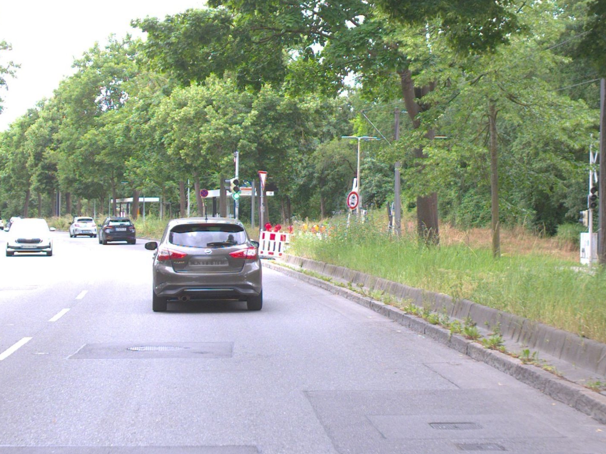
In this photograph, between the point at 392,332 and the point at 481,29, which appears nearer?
the point at 481,29

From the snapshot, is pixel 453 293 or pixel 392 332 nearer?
pixel 392 332

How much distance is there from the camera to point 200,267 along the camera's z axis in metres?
22.4

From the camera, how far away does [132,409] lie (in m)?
11.6

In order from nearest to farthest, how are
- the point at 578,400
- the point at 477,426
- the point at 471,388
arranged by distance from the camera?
the point at 477,426 < the point at 578,400 < the point at 471,388

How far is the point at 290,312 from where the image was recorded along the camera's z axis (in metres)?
23.8

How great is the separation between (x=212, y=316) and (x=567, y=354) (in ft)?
31.9

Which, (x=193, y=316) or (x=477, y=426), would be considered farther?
(x=193, y=316)

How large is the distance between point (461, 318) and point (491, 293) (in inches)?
19.6

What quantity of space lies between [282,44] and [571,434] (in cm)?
2534

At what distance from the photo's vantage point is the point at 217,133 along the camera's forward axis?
203 ft

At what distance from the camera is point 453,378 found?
13989 mm

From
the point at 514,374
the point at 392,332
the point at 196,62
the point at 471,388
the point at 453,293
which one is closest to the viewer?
the point at 471,388

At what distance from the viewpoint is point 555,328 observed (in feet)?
48.6

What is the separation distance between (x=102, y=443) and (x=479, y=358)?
688cm

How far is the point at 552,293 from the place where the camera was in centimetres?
1574

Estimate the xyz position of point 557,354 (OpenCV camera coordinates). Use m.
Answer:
(2.46, 1.22, 14.24)

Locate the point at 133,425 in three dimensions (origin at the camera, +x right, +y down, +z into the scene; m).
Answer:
(-1.24, 1.45, 10.73)

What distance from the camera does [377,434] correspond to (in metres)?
10.3

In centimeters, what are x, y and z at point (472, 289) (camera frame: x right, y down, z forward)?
(234, 86, 2039)

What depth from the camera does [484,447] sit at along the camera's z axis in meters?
9.95

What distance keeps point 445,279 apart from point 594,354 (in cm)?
873

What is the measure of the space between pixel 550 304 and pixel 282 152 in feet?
155
